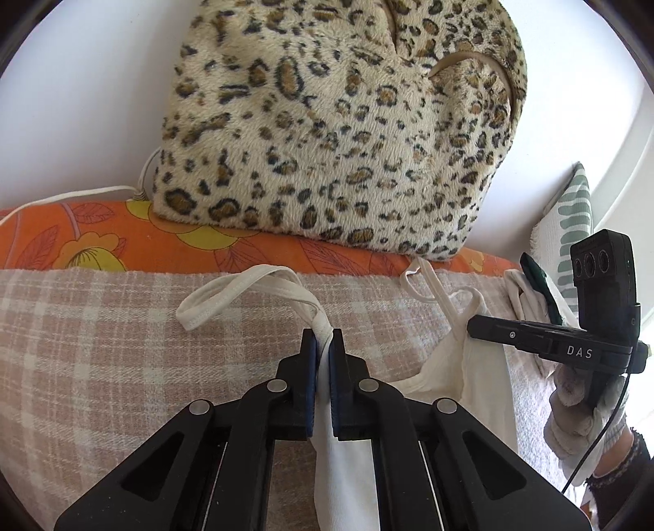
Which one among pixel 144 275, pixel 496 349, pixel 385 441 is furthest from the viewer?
pixel 496 349

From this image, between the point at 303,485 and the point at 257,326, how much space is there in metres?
0.100

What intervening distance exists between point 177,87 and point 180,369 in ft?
0.604

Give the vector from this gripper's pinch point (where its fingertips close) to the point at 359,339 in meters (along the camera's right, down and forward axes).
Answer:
(0.027, 0.014, 0.046)

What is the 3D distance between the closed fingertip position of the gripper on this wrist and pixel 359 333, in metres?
0.057

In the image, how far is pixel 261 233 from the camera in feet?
0.684

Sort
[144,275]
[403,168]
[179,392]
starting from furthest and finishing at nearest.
[403,168]
[144,275]
[179,392]

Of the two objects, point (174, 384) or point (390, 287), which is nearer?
point (174, 384)

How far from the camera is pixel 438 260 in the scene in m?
0.304

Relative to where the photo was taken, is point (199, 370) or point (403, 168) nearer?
point (199, 370)

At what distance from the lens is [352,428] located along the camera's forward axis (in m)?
0.062

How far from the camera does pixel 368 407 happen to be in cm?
6.9

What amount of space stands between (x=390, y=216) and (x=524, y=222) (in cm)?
58.9

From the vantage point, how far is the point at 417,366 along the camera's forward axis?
180 millimetres

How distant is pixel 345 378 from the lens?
81 millimetres

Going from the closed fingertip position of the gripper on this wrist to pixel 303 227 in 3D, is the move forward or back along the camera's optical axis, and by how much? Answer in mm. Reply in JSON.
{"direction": "forward", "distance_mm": 79}

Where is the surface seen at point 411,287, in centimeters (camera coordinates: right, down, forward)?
(8.8, 1.5, 23.8)

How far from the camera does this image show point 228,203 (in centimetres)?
17.9

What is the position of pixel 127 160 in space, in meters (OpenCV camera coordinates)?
(-0.175, -0.100, 0.158)

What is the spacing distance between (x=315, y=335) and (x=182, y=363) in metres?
0.077

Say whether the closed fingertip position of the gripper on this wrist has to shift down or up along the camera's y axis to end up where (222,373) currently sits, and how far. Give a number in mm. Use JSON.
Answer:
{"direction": "down", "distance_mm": 21}

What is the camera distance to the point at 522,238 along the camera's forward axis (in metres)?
0.591

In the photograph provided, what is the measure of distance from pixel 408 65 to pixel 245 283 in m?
0.216

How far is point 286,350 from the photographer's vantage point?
14.8cm

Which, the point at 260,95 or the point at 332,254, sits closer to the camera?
the point at 260,95

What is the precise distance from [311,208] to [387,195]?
76 millimetres

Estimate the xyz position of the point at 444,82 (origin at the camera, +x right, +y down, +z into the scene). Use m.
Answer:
(0.115, -0.179, 0.165)
